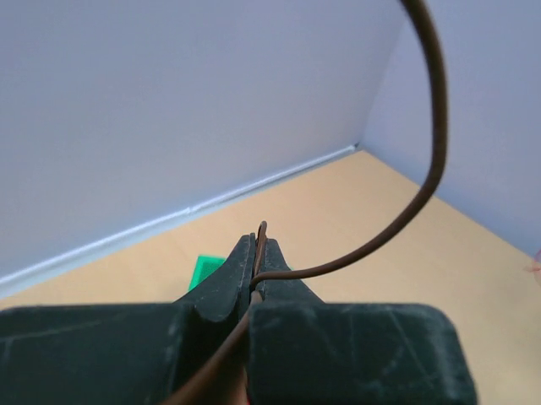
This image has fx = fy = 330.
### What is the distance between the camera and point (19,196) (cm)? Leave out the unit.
44.8

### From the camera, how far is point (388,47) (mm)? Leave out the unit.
791

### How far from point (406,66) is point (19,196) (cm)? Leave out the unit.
82.7

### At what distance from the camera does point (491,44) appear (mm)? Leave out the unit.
657

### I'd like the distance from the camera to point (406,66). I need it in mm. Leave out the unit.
799

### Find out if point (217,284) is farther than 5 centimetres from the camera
yes

